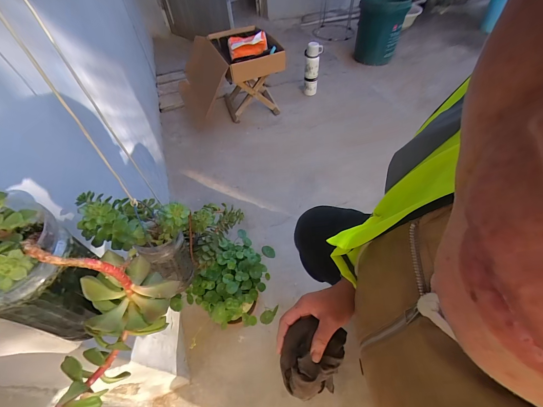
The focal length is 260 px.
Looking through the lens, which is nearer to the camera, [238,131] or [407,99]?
[238,131]

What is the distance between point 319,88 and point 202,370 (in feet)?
5.177

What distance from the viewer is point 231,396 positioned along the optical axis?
2.188ft

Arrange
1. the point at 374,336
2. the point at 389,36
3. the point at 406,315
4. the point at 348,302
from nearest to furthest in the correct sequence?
the point at 406,315
the point at 374,336
the point at 348,302
the point at 389,36

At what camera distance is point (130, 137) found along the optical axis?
0.806m

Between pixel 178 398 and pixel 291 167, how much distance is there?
36.12 inches

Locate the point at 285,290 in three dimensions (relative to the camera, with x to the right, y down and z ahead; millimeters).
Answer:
(44, 275, 836)

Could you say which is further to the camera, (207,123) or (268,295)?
(207,123)

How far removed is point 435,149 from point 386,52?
211.8 cm

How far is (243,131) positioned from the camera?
138.7cm

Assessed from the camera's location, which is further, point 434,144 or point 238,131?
point 238,131

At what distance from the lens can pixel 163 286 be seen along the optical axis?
0.218 m

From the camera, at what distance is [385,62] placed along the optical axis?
6.483ft

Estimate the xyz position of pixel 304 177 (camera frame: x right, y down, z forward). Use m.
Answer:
(0.146, -0.114, 1.171)

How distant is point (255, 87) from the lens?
1440mm

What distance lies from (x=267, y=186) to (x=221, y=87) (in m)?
0.816

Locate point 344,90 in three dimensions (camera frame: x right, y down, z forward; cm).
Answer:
(45.9, -71.1, 165.2)

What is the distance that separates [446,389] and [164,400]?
0.741m

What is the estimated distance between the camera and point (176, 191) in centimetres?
110.4

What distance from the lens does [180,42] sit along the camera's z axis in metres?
2.187

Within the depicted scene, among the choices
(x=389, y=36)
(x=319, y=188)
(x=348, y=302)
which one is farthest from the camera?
(x=389, y=36)

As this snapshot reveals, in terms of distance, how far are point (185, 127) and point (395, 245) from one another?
1.399m

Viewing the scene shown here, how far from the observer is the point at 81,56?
607 millimetres
